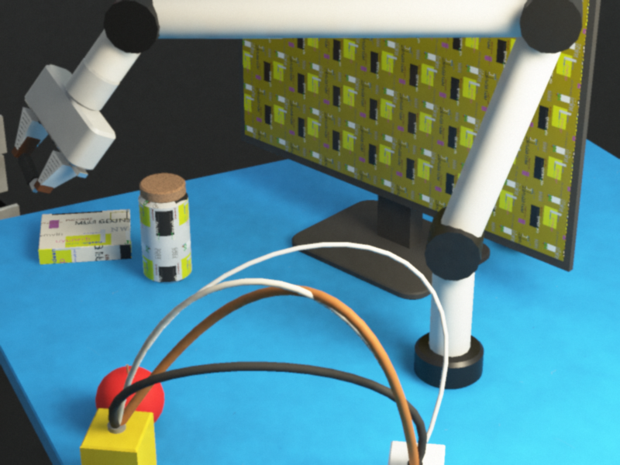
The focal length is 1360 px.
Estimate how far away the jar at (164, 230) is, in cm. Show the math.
True size ≈ 13.6 cm
Edge pixels: (162, 173), (167, 283)
Size in the image = √((167 − 162)² + (283 − 173)²) = 110 px
Depth = focal length × true size ÷ size in the image = 1360 × 13.6 ÷ 110 = 168.1 cm
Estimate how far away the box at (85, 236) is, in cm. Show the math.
True size ≈ 11.7 cm
Edge pixels: (39, 239), (130, 234)
Size in the image = √((130 − 39)² + (239 − 234)²) = 91 px
Depth = focal length × true size ÷ size in the image = 1360 × 11.7 ÷ 91 = 174.9 cm
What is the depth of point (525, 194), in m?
1.566
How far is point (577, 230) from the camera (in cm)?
180.9
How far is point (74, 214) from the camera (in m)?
1.806
